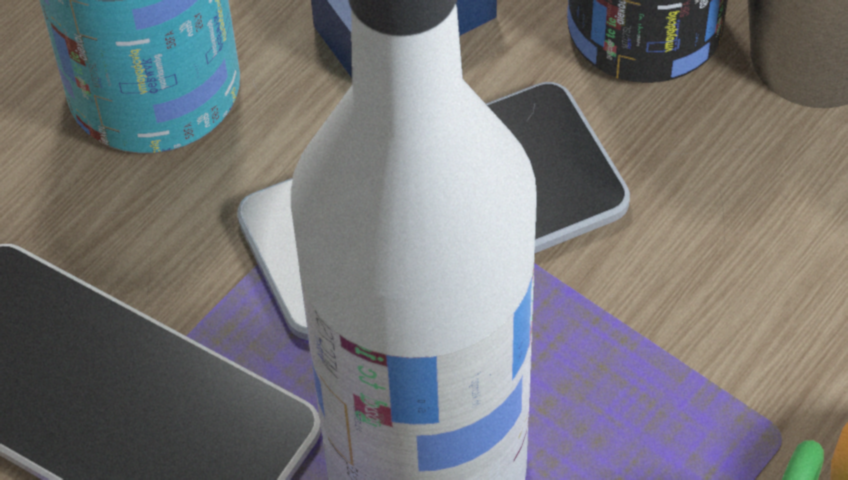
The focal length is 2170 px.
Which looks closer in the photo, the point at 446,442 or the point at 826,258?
the point at 446,442

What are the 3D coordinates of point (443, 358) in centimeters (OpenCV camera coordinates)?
(0.6, 3.7, 68.2)

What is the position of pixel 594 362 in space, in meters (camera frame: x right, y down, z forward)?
(0.067, 0.048, 0.848)

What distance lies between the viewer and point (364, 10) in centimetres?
57.5

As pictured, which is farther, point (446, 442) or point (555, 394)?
point (555, 394)

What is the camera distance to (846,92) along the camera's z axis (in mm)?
901

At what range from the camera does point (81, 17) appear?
32.67 inches

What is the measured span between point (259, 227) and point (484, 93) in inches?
4.61

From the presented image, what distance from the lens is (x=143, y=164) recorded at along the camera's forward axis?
2.968ft

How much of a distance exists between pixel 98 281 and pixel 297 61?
0.439 feet

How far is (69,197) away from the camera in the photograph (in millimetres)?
897

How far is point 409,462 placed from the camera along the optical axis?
74.2cm

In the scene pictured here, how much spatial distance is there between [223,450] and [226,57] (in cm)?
16.8

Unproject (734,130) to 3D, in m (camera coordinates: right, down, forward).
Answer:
(0.130, -0.046, 0.907)

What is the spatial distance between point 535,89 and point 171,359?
0.634 feet

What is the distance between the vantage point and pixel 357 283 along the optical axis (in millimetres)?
651

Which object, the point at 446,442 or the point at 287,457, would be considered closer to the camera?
the point at 446,442

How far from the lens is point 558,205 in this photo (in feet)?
2.880

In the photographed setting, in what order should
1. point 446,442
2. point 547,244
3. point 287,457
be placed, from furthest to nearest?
point 547,244 → point 287,457 → point 446,442

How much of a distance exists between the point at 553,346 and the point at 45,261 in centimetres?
20.7

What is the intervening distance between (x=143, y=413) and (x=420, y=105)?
27.1 centimetres

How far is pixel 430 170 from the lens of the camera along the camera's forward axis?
624 millimetres

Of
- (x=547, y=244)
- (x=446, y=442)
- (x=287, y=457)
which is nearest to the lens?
(x=446, y=442)
